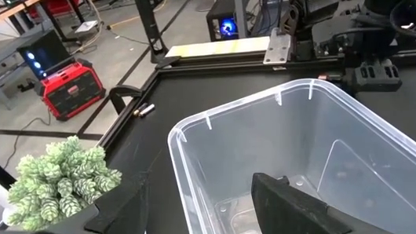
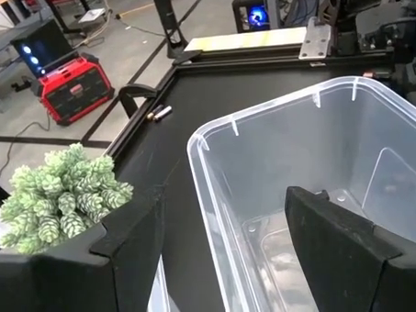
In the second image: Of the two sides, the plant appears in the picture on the left.
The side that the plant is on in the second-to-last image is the left.
